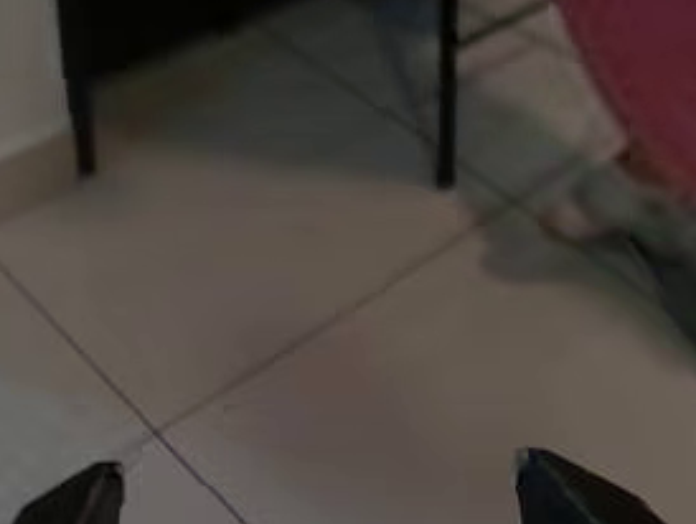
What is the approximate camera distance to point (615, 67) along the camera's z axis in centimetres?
21.0

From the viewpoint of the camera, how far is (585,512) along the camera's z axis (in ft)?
0.32

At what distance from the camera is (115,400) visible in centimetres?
101.4

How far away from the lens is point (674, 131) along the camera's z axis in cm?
21.0

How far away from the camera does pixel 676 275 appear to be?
1176mm

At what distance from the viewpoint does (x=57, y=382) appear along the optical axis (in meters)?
1.02

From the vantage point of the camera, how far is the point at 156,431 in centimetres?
99.5

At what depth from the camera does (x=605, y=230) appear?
1235mm
